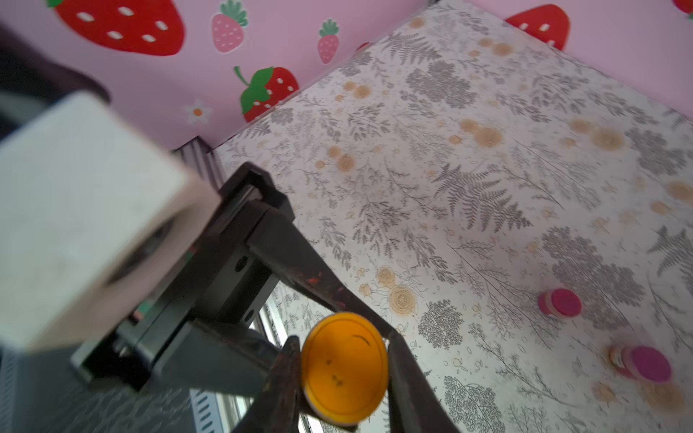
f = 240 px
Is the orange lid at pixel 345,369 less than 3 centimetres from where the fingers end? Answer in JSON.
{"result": true}

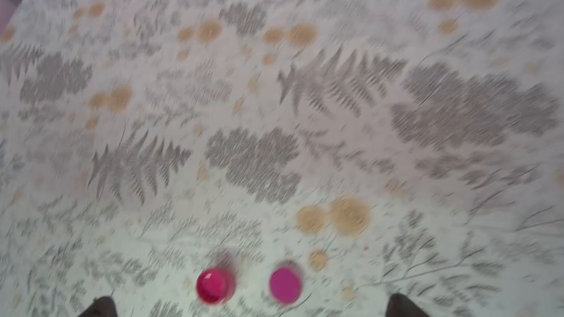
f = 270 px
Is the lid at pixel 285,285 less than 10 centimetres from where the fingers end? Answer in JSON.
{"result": false}

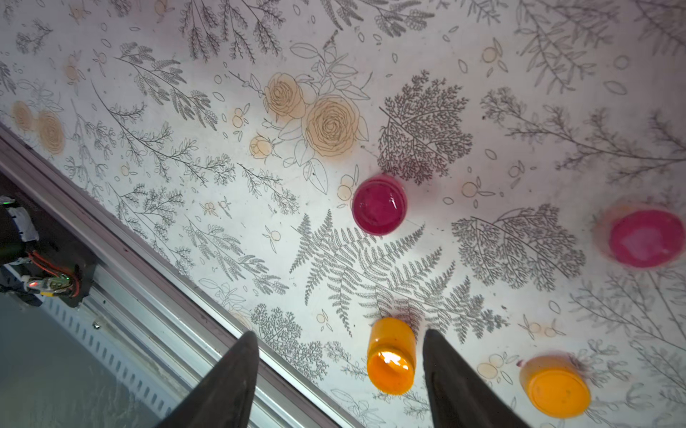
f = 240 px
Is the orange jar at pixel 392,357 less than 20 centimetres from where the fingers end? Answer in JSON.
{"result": true}

